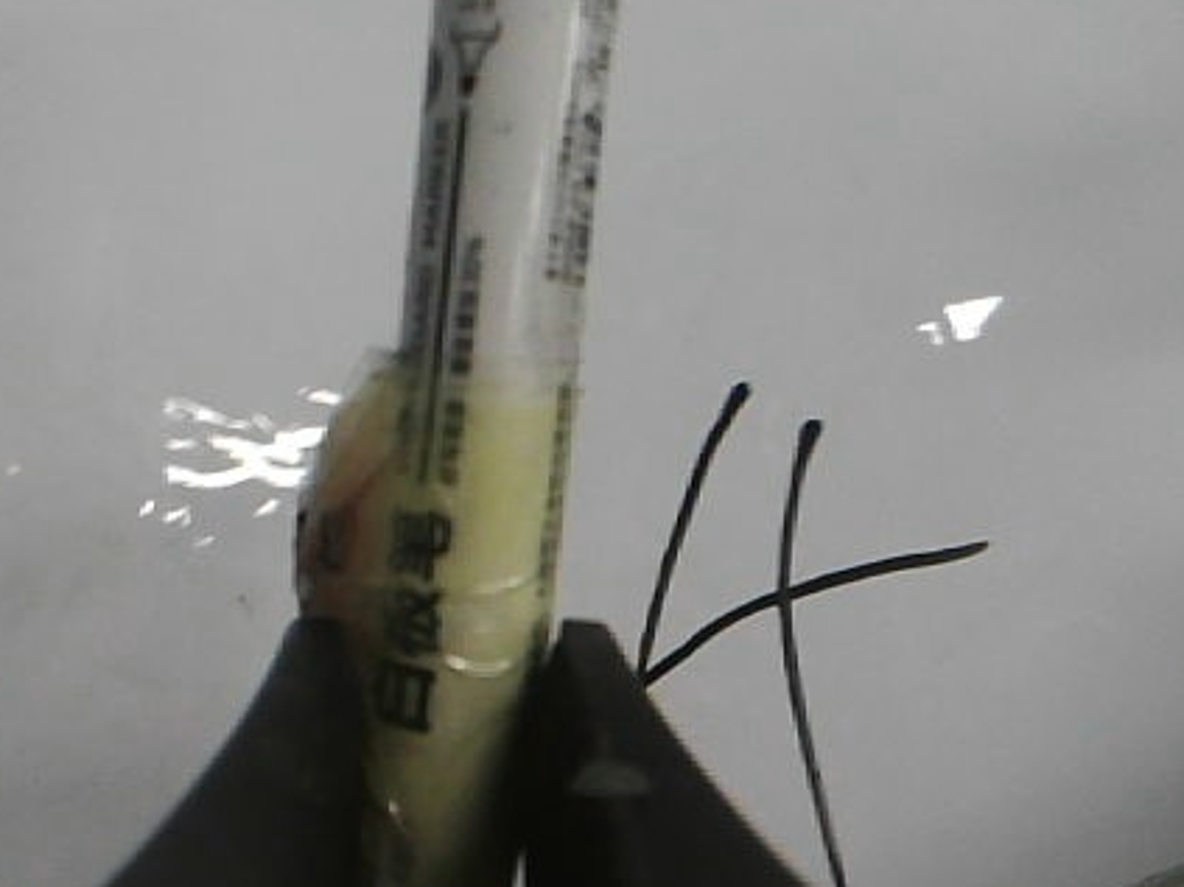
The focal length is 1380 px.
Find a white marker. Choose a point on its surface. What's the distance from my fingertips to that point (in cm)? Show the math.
Where the fingertips would meet: at (447, 722), depth ≈ 11.6 cm
White marker: at (435, 505), depth ≈ 10.9 cm
Ahead = object depth − fingertip depth = 10.9 − 11.6 = -0.7 cm
Right of the fingertips ≈ -0.1 cm
Down from the fingertips ≈ -1.9 cm
Straight-line distance = √(ahead² + right² + down²) = √((-0.7)² + (-0.1)² + (-1.9)²) = 2.0 cm
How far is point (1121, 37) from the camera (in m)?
0.302
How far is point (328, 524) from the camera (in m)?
0.116
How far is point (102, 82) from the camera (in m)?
0.219
